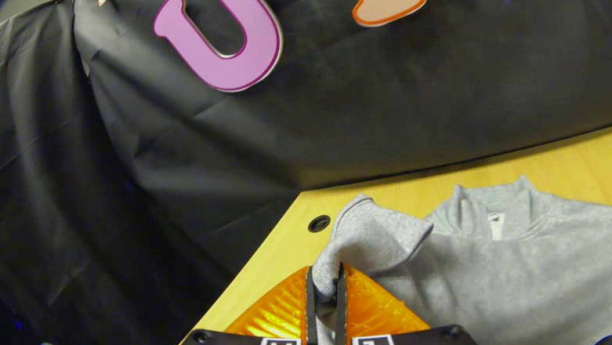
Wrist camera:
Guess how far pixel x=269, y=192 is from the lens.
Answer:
611 millimetres or so.
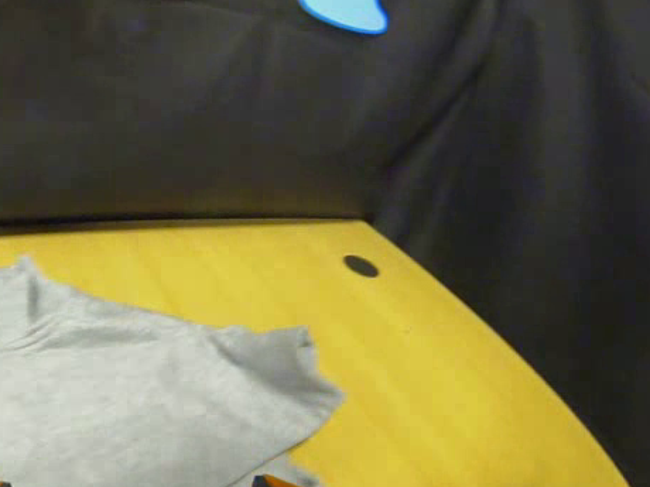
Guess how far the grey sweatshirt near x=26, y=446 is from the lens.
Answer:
201 millimetres or so.
